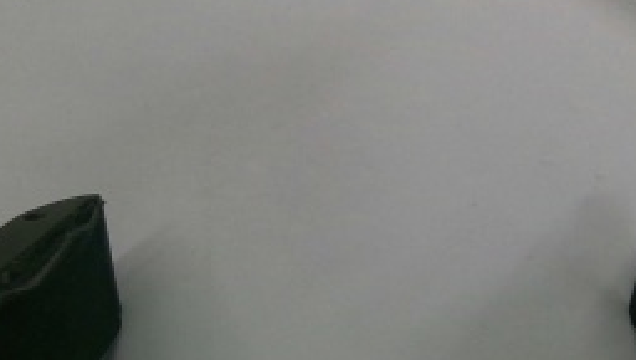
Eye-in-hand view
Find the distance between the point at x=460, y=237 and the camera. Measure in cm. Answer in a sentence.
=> From where the picture was taken, the point at x=460, y=237 is about 10.0 cm away.
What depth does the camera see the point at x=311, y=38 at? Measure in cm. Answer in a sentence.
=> The distance between the lens and the point at x=311, y=38 is 12.3 cm.
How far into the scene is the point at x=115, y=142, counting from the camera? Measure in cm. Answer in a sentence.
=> The point at x=115, y=142 sits 11.1 cm from the camera.
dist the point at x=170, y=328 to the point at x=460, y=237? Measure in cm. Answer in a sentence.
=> A straight line from the point at x=170, y=328 to the point at x=460, y=237 would be 5.5 cm long.
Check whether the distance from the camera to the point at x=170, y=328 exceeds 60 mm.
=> Yep
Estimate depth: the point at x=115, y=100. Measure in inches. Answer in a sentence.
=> The depth of the point at x=115, y=100 is 4.5 in.
